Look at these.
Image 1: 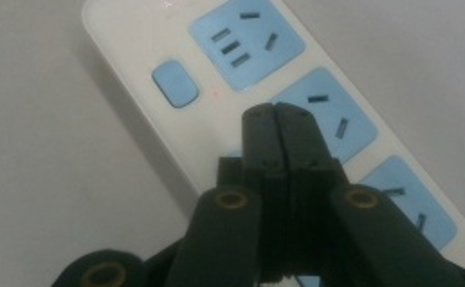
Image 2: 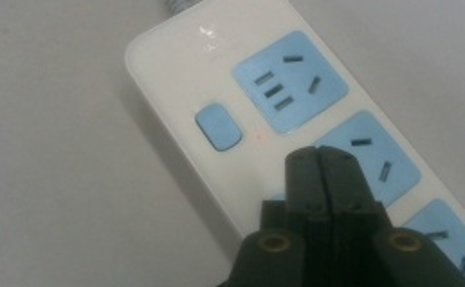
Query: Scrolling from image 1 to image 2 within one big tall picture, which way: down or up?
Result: Up.
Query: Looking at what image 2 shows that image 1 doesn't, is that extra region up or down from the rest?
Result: Up.
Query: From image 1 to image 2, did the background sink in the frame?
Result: Yes.
